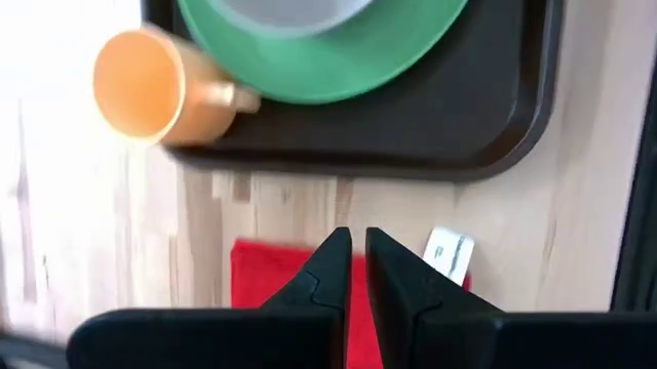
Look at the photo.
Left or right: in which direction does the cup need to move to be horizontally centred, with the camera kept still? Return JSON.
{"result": "right"}
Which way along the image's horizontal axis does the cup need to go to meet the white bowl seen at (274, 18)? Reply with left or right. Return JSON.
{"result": "right"}
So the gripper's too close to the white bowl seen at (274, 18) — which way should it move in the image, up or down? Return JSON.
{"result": "down"}
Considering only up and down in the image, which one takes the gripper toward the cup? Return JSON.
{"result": "up"}
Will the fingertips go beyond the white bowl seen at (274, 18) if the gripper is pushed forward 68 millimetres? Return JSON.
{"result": false}
